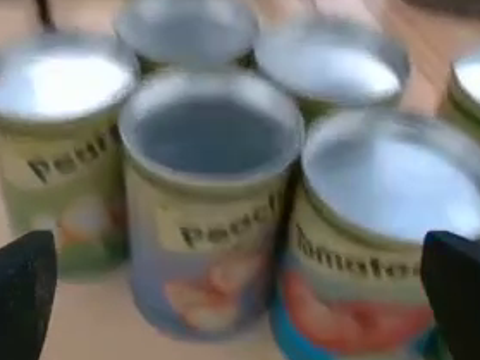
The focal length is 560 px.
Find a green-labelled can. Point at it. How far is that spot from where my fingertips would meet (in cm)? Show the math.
Where the fingertips would meet: pixel (249, 249), depth ≈ 10.9 cm
Green-labelled can: pixel (186, 24), depth ≈ 26.0 cm
Ahead = object depth − fingertip depth = 26.0 − 10.9 = 15.1 cm
Right of the fingertips ≈ -1.4 cm
Down from the fingertips ≈ -7.9 cm
Distance = √(ahead² + right² + down²) = √(15.1² + (-1.4)² + (-7.9)²) = 17.1 cm
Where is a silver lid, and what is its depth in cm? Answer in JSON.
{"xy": [408, 180], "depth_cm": 18.7}
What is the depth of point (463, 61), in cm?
24.6
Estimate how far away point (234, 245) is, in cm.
20.5
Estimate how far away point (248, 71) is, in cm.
24.6
